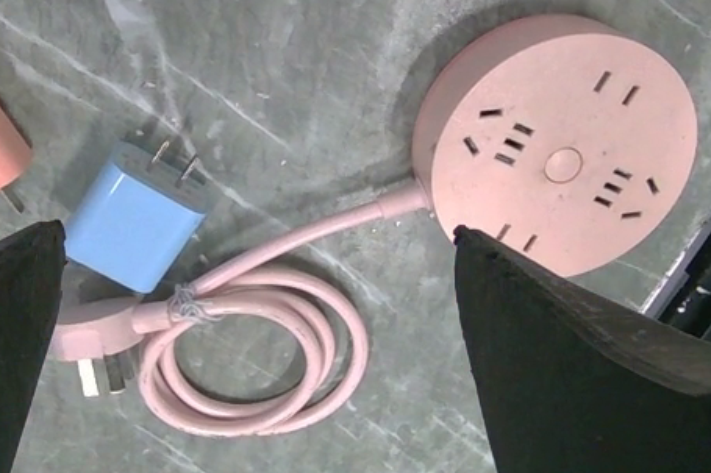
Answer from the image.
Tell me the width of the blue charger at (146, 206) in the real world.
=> 0.040 m.
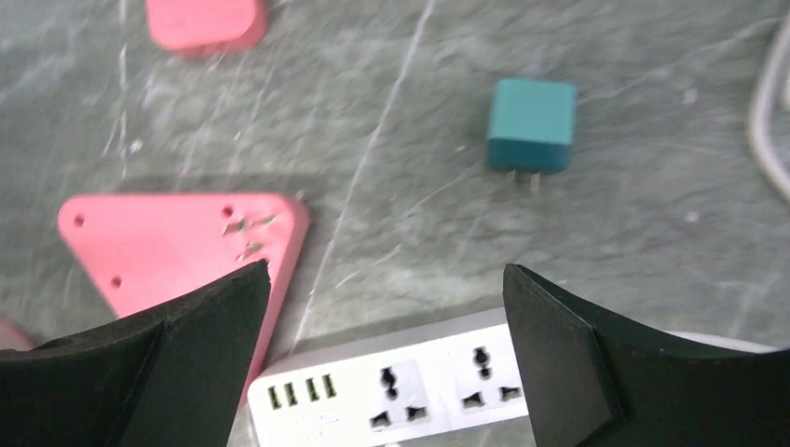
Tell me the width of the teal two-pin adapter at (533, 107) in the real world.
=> 0.042 m.
